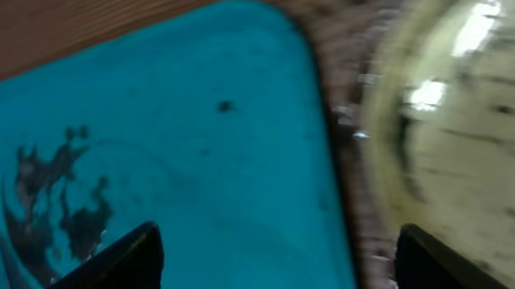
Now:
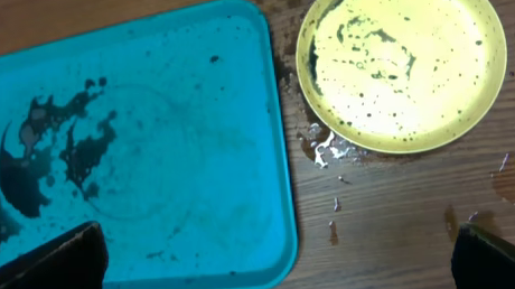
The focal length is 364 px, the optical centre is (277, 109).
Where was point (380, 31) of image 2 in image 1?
out of view
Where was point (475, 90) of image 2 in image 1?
out of view
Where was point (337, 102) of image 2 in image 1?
[457, 222]
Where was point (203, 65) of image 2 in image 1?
[209, 116]
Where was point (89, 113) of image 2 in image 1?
[77, 175]
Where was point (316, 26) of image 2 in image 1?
[407, 58]
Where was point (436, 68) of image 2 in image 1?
out of view
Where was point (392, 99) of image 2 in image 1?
out of view
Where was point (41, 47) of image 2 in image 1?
[4, 83]
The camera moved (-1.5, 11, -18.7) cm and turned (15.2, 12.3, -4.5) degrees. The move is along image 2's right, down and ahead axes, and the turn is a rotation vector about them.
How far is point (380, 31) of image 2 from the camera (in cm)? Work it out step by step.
Same point in image 1: out of view, so can't triangulate
Estimated depth ≈ 35.4 cm
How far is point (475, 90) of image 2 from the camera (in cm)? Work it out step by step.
Same point in image 1: out of view, so can't triangulate
Estimated depth ≈ 32.5 cm
